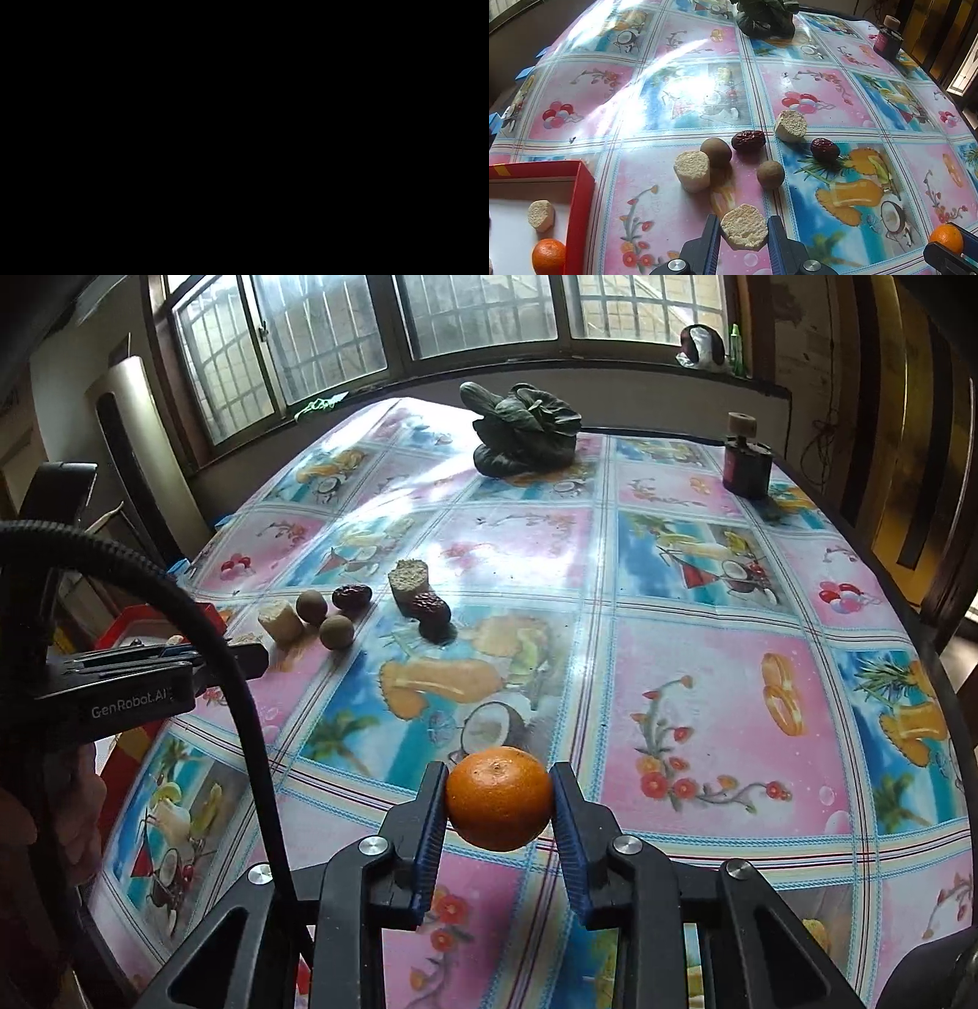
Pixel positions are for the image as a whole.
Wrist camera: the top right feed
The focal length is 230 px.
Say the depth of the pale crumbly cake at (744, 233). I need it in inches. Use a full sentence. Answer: Relative to the camera, the pale crumbly cake at (744, 233) sits at a depth of 4.3 in.
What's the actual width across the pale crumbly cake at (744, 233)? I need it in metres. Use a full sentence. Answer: To fit around the pale crumbly cake at (744, 233), the fingers should spread 0.023 m.
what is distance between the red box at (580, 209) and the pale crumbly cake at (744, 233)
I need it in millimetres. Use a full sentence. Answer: The distance of the red box at (580, 209) from the pale crumbly cake at (744, 233) is about 130 mm.
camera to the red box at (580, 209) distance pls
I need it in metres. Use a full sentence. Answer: The red box at (580, 209) sits 0.142 m from the camera.
